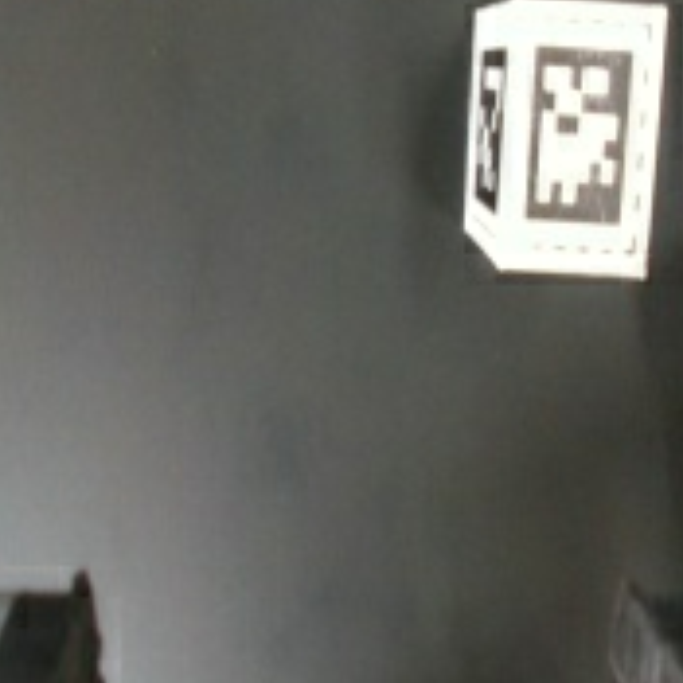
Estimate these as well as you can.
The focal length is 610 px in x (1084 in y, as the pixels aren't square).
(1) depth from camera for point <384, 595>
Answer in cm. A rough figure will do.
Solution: Close to 17 cm.
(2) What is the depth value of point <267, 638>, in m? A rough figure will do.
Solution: Maybe 0.17 m.
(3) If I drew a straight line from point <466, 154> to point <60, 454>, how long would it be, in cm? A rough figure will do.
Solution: About 11 cm, straight-line.
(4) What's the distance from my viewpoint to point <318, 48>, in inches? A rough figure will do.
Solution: Around 6 in.
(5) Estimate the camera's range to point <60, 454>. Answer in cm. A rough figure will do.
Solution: The camera is 16 cm from point <60, 454>.
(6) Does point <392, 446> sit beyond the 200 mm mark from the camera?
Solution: Nope.
